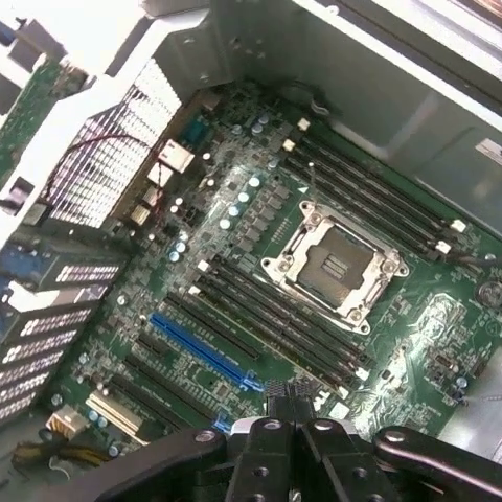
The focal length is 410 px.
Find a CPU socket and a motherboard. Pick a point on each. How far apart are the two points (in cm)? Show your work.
CPU socket: at (336, 267), depth ≈ 33.3 cm
Motherboard: at (294, 261), depth ≈ 33.1 cm
Offset across the image ≈ 3.4 cm
Depth offset = 33.3 - 33.1 = 0.2 cm
Straight-line distance = sqrt(offset across the image^2 + depth offset^2) = sqrt(3.4^2 + 0.2^2) = 3.4 cm
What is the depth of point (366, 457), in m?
0.09
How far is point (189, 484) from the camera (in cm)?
8.9
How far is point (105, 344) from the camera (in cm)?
34.1
